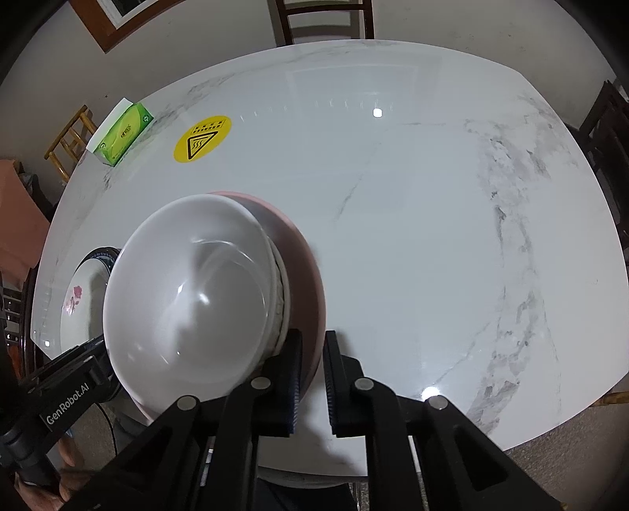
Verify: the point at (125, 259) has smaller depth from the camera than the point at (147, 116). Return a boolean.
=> true
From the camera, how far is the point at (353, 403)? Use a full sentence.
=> The point at (353, 403) is at a depth of 72 millimeters.
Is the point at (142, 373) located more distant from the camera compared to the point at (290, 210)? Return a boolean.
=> false
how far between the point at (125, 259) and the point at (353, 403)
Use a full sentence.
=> A string stretched from the point at (125, 259) to the point at (353, 403) would measure 149 millimeters.
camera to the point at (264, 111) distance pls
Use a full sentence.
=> The point at (264, 111) is at a depth of 278 millimeters.
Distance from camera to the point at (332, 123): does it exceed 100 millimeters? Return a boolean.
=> true
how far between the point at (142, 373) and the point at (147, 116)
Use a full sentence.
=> Measured point to point, the point at (142, 373) and the point at (147, 116) are 506 millimeters apart.
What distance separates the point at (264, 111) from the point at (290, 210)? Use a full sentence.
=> The point at (264, 111) and the point at (290, 210) are 180 millimeters apart.
